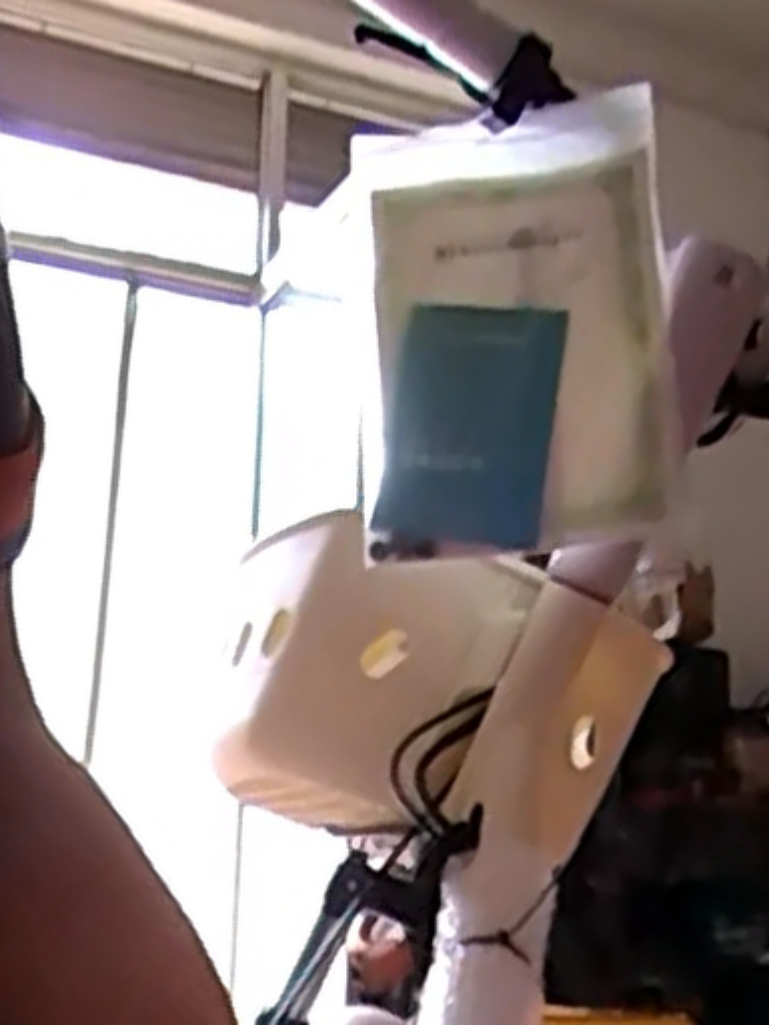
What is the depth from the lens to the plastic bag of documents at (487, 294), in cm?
99.9
